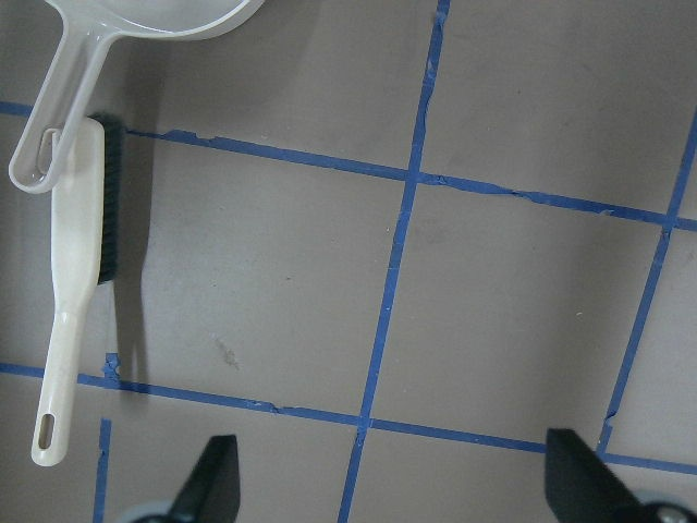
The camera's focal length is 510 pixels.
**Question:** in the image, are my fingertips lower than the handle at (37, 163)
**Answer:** Yes

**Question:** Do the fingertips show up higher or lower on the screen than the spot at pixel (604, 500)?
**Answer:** Higher

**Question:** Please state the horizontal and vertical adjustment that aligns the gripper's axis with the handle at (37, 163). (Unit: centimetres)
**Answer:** Left 23.9 centimetres; up 10.5 centimetres

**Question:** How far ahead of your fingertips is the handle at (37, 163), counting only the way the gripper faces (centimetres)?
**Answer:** 21.6 centimetres

